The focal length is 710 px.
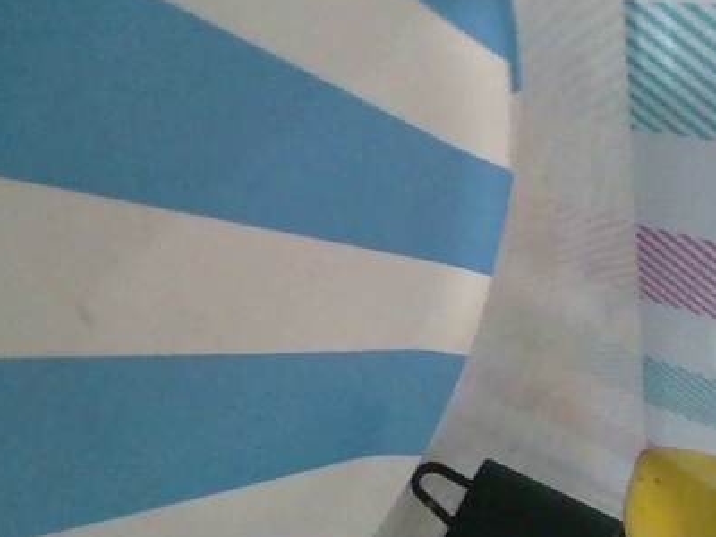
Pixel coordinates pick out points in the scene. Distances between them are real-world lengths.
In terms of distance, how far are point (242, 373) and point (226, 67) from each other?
7.2 centimetres

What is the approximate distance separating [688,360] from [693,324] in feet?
0.185

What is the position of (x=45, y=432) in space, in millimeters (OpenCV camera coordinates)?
(-57, 30, 124)

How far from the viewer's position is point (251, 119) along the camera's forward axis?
14.4cm

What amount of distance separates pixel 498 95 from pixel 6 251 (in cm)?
15.8

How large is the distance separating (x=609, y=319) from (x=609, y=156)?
0.131 m

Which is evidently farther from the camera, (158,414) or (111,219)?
(158,414)

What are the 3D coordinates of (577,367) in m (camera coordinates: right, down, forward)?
(0.125, 0.057, 0.430)

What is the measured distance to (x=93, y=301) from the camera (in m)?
0.125

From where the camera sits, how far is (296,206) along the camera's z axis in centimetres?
16.5

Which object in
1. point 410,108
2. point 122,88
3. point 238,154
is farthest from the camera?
point 410,108

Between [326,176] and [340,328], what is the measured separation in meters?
0.045

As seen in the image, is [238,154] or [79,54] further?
[238,154]

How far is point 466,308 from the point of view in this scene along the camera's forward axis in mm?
244

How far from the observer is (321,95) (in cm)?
15.9

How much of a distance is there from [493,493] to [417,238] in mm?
118

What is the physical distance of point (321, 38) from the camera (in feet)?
0.502

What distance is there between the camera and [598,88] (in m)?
0.325

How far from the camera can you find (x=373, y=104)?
17.6 centimetres

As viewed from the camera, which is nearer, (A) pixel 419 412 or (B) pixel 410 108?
(B) pixel 410 108

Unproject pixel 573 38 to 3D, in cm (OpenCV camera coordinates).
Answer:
(8.5, -9.2, 28.6)

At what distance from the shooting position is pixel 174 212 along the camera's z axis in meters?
0.135

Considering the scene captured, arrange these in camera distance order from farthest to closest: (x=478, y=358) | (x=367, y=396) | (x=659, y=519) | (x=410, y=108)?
(x=478, y=358) > (x=367, y=396) > (x=410, y=108) > (x=659, y=519)
